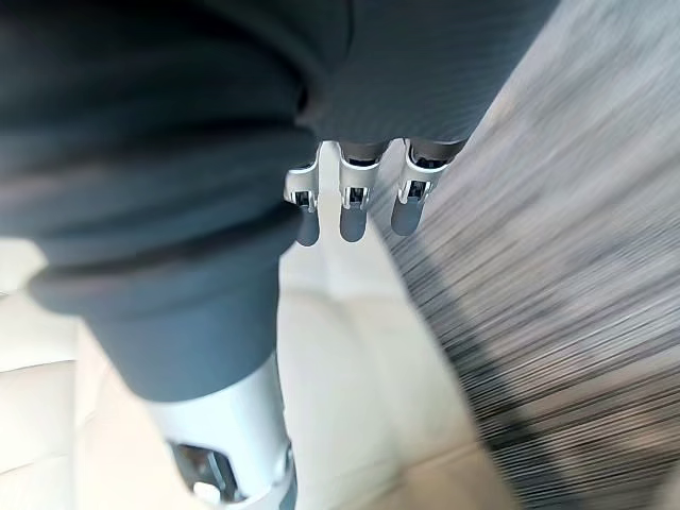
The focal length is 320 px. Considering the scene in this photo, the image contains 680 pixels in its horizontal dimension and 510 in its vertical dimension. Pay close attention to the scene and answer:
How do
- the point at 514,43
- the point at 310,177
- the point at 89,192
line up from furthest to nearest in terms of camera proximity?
1. the point at 310,177
2. the point at 514,43
3. the point at 89,192

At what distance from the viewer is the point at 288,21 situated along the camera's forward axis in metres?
0.047

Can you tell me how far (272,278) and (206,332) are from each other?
0.016 meters

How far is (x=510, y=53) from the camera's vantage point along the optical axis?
67mm

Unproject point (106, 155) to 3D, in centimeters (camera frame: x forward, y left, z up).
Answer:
(4.3, 3.0, 1.5)

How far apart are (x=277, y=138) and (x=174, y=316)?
35 millimetres

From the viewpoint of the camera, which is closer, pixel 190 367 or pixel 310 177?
pixel 190 367

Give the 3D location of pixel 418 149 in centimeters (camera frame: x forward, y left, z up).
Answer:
(11.8, -3.2, 4.4)

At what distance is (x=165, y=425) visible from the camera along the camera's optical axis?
0.070 m

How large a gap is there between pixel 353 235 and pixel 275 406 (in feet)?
0.433

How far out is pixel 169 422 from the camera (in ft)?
0.224

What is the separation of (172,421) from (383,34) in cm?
8.5

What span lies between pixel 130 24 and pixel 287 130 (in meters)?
0.025

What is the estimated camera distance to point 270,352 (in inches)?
2.90

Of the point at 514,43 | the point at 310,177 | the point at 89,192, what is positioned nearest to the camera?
the point at 89,192

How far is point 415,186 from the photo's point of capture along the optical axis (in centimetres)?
14.6

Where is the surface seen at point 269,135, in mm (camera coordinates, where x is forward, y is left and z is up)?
(53, 10, 22)

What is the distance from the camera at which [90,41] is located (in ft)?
0.120

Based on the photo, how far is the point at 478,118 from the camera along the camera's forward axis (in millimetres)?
88

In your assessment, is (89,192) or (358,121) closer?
(89,192)

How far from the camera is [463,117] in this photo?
0.082m

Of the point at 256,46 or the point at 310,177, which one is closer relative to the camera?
the point at 256,46
